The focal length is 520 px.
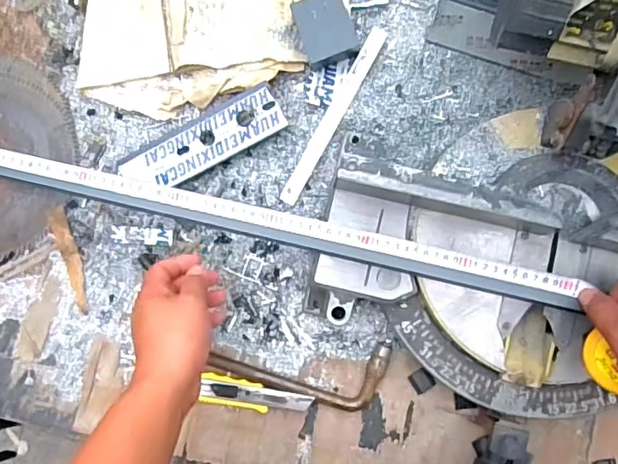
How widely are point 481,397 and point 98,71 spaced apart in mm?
617

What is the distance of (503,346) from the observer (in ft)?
1.77

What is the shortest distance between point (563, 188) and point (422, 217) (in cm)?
14.9

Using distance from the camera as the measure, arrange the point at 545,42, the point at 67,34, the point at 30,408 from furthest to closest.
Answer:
the point at 67,34 → the point at 30,408 → the point at 545,42

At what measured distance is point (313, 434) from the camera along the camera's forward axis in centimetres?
61.7

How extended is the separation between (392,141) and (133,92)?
0.34 metres

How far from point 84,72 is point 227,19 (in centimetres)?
20.4

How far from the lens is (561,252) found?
54.9cm

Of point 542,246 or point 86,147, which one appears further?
point 86,147

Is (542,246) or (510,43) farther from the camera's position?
(542,246)

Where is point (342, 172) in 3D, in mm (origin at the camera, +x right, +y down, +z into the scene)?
(32, -57, 503)

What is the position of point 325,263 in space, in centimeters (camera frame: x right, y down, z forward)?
(1.8, 3.3, 55.8)

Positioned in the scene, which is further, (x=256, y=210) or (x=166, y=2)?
(x=166, y=2)

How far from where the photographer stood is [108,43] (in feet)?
2.25

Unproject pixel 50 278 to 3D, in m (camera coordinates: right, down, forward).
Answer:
(-0.326, 0.059, 0.660)

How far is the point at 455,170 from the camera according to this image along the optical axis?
555 millimetres

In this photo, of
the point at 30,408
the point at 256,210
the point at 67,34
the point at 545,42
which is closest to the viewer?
the point at 545,42

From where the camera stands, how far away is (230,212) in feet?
1.76

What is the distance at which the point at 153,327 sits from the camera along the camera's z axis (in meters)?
0.46

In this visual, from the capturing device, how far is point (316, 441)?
61.6 cm

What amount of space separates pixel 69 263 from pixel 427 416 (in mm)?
476

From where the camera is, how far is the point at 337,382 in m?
0.62

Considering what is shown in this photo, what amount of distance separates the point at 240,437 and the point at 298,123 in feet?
1.27
